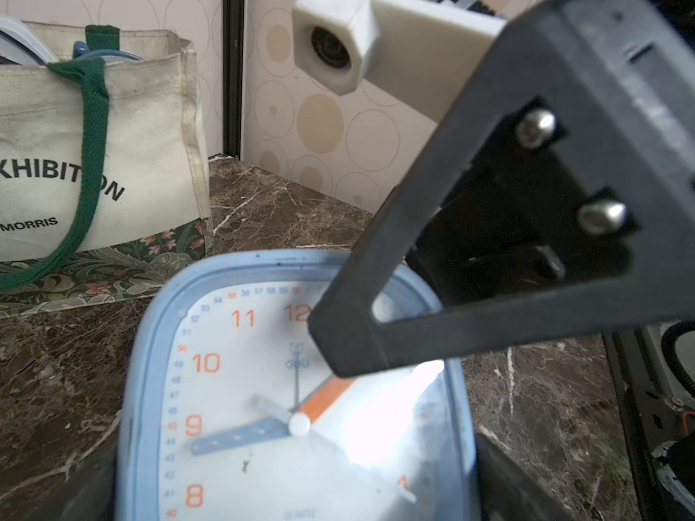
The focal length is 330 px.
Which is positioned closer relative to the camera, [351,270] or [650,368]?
[351,270]

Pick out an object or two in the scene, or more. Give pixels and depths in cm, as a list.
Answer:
- alarm clock [291,428]: 7.7 cm

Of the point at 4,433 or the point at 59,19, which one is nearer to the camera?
the point at 4,433

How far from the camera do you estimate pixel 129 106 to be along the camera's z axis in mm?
227

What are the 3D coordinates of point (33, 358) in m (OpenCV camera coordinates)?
(-0.286, 0.084, 0.262)

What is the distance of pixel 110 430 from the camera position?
238mm

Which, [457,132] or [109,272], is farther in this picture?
[109,272]

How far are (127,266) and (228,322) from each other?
0.29 metres

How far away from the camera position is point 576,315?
7.5cm

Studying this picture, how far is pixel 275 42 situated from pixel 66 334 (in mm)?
585

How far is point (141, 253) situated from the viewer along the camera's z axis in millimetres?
300

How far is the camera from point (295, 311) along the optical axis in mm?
89

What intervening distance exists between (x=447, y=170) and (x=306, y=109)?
645mm

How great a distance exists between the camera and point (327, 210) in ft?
1.92

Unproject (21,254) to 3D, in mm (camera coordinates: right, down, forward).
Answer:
(-269, -5, 236)

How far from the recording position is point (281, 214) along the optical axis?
0.55 metres

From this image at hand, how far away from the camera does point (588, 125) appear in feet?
0.25

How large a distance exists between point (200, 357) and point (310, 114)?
0.65 meters
